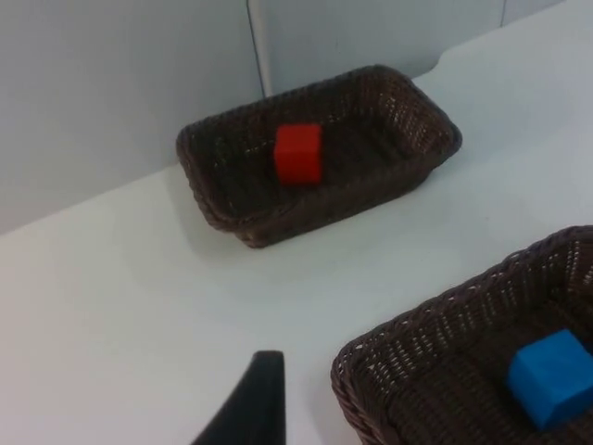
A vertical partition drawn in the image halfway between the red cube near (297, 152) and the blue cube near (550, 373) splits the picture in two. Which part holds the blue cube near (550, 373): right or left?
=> Right
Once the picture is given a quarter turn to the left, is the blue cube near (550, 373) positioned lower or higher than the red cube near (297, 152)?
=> Higher
